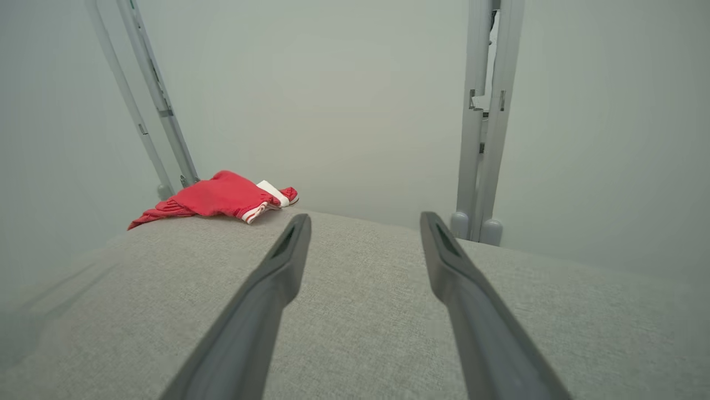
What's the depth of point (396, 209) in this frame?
0.706 meters.
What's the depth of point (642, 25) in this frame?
0.358 meters.
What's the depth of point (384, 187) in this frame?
0.695 meters.
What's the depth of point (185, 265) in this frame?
0.330 meters.
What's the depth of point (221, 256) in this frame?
0.338 meters.
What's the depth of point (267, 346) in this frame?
0.069 meters.
